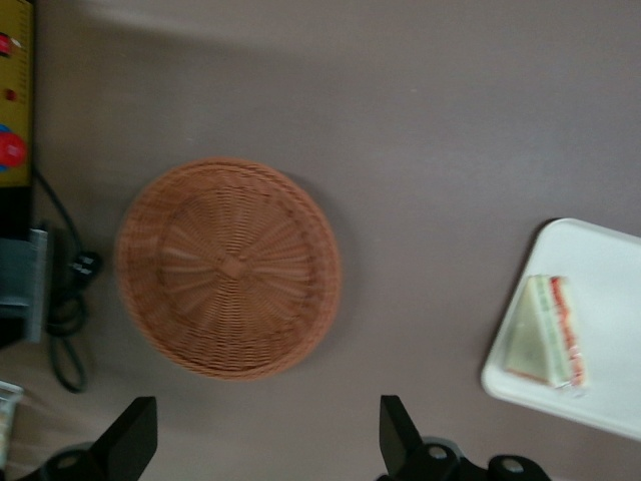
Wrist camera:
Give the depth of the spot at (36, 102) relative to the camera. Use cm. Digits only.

52.5

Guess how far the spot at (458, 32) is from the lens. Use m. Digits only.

0.474

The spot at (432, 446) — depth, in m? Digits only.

0.108

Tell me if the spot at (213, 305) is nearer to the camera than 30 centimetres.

nope

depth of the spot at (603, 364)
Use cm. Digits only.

53.5

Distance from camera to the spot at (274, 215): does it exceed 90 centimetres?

nope

